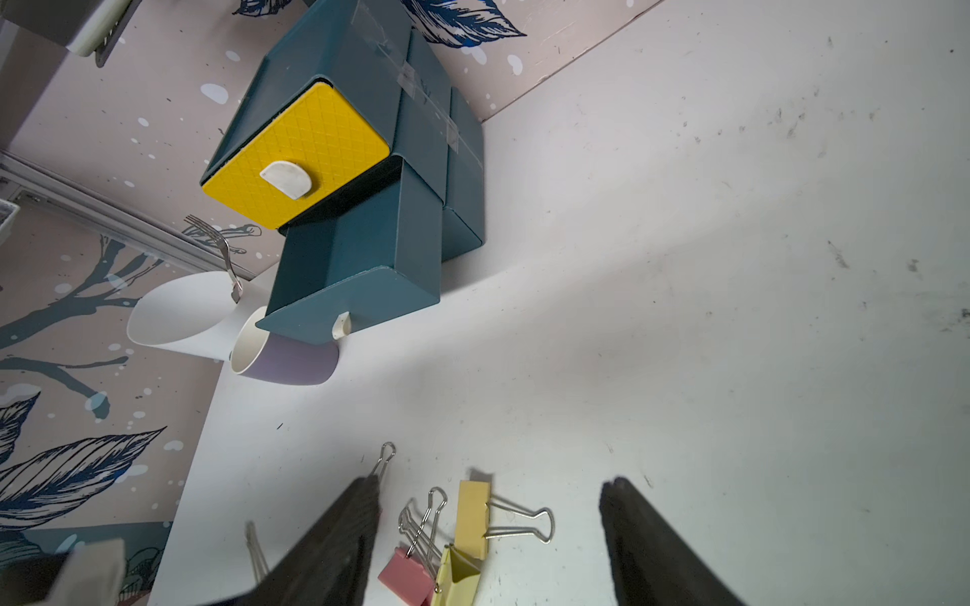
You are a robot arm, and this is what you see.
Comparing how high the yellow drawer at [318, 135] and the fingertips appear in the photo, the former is higher.
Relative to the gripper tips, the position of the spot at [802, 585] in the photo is lower.
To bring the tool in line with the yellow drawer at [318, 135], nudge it left.
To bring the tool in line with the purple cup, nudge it left.
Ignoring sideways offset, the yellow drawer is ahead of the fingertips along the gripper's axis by 0.241 m.
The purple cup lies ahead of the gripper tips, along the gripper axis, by 0.262 m.
